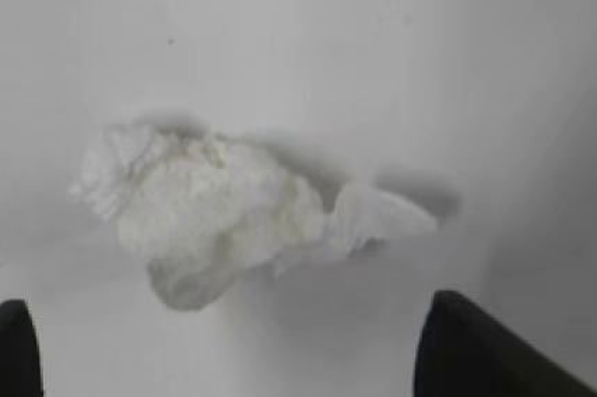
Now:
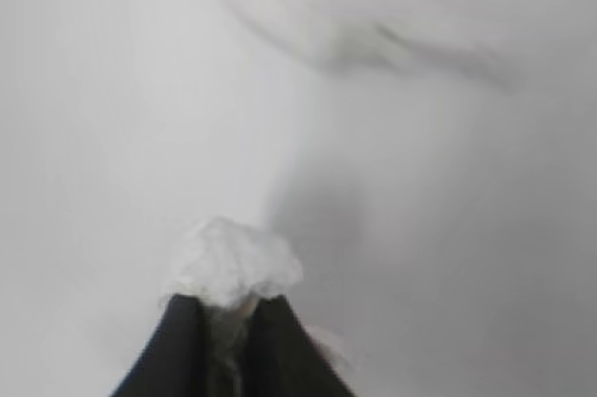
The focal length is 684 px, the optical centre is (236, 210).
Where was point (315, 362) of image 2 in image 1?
on the gripper
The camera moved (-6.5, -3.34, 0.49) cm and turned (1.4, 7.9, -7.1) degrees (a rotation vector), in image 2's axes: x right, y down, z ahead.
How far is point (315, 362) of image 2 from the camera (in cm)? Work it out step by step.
Match in image 1: it moves with the camera, so can't triangulate
Depth ~ 9.4 cm
